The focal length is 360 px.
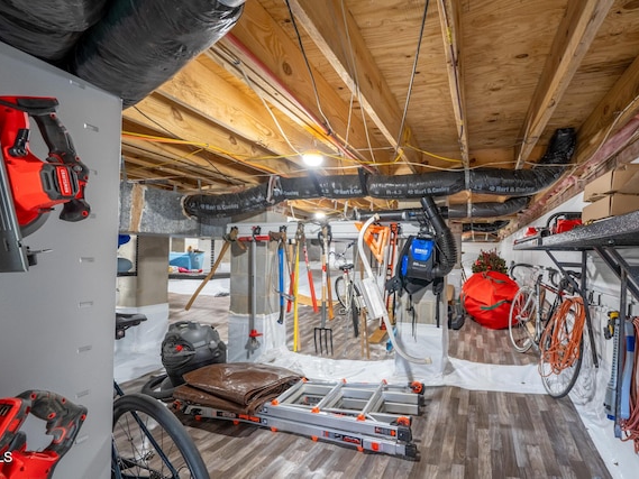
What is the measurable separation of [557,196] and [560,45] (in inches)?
123

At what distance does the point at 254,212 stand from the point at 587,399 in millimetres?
3660

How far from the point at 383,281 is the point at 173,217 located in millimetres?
2449

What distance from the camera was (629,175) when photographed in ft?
3.95

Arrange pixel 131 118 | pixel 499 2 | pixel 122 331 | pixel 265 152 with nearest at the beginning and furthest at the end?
pixel 499 2 → pixel 122 331 → pixel 131 118 → pixel 265 152

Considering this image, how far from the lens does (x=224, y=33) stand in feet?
2.88

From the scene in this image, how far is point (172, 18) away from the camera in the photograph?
2.61ft

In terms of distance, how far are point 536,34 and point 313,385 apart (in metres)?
3.03

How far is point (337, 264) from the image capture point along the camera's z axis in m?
5.10

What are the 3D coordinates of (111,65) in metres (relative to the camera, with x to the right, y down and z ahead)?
(-0.54, -0.46, 0.98)

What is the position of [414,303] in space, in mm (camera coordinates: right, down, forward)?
(1056, 707, 3974)

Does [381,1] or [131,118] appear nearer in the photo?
[381,1]

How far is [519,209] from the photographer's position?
3.99 meters

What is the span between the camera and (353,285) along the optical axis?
12.5 feet

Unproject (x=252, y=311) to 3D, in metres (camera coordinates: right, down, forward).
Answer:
(-0.84, 0.90, 4.61)

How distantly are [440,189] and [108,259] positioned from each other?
2.60 meters

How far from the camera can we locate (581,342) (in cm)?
288

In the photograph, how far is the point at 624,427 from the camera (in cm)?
180

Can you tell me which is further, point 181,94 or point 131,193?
point 131,193

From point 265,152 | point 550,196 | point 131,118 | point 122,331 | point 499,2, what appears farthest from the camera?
point 550,196

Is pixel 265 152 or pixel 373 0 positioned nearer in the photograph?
pixel 373 0

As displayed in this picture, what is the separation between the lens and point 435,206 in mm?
3305

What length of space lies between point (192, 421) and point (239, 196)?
6.94 feet
